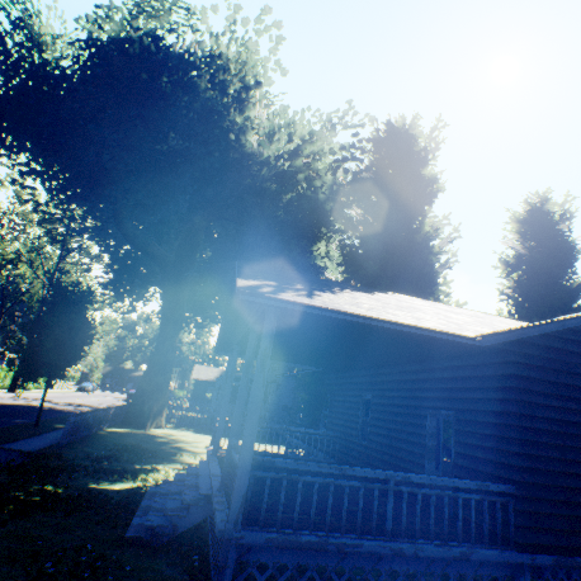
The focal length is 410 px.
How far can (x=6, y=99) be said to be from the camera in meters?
27.6

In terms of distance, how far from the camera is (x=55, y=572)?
7141 mm

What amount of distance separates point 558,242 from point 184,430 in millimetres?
28765

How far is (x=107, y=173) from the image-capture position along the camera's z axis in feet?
80.6

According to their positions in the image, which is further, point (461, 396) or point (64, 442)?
point (64, 442)

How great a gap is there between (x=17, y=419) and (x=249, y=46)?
27.0 metres

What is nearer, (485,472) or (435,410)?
(485,472)

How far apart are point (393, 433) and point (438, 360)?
308 cm

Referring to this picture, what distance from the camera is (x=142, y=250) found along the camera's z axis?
30.3 m

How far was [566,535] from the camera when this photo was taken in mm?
7444

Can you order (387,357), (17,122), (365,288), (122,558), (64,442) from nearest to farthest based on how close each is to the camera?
(122,558)
(387,357)
(365,288)
(64,442)
(17,122)

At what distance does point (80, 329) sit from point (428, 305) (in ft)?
59.8

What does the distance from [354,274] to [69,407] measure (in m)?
29.1

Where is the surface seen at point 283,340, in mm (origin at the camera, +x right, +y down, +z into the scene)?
(-150, 1333, 11547)

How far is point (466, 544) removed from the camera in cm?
712

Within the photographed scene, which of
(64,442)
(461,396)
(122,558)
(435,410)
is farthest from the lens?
(64,442)

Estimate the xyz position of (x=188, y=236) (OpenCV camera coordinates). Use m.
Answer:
(-6.75, -3.74, 27.61)

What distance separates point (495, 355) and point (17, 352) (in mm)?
22159

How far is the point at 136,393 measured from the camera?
31030 millimetres

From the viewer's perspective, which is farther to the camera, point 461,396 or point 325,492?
point 325,492

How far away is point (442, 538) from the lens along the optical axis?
7.84 meters

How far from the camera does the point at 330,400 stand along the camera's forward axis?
756 inches

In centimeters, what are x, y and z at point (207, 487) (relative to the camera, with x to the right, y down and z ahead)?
(-175, 421, 952)
